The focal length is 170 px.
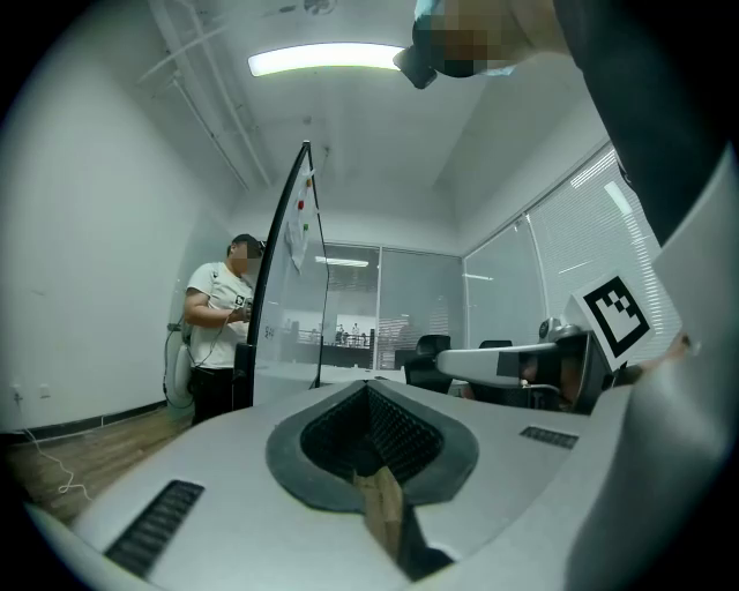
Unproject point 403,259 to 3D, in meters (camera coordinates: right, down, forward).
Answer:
(0.518, -0.515, 2.438)

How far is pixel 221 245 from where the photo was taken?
209.0 centimetres

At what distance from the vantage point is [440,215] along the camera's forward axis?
2609 mm

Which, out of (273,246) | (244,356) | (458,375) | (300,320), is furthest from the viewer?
(300,320)

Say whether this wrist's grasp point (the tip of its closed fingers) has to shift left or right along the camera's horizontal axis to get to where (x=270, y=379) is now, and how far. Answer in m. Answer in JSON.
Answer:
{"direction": "left", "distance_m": 0.238}

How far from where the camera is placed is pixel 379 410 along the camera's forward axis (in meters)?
0.084

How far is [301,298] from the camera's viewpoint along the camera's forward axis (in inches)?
25.62

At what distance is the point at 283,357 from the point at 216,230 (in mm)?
2676

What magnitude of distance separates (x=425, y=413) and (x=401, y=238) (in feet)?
8.523

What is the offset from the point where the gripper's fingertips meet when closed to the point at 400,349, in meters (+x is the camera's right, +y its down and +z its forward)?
(0.428, 0.671, 2.130)

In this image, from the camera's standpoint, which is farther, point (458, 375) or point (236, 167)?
point (236, 167)

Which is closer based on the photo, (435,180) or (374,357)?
(374,357)

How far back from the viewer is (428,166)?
7.760 ft

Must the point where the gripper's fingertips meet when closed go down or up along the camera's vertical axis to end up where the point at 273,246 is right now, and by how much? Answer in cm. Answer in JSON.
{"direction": "up", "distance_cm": 15.5}

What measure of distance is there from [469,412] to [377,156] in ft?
10.207

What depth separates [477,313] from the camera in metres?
2.128

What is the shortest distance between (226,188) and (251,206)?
1.583 ft

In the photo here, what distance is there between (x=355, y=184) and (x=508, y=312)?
2.861m

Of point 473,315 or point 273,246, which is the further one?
point 473,315

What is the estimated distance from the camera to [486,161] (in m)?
1.790

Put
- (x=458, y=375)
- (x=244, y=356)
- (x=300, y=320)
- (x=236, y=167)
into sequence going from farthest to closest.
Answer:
1. (x=236, y=167)
2. (x=300, y=320)
3. (x=244, y=356)
4. (x=458, y=375)

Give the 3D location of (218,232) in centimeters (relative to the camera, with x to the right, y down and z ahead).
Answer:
(-216.9, -91.4, 201.1)

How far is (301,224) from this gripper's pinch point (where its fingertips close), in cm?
53.9

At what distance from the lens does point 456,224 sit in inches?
102.65

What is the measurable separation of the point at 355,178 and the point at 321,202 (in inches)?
29.49

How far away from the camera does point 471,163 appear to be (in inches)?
82.38

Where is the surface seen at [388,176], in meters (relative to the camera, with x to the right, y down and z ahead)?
(0.359, -2.021, 2.607)
